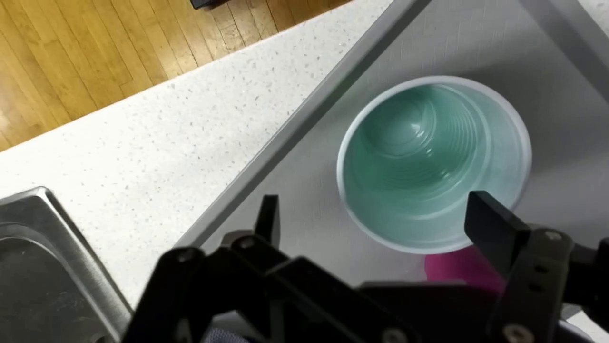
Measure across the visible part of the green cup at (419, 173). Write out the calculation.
True size ≈ 9.1 cm
Edge pixels: (360, 228), (503, 97)
Apparent size = √((503 - 360)² + (228 - 97)²) = 194 px
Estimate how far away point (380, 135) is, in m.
0.288
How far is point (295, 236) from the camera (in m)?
0.330
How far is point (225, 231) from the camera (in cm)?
33.6
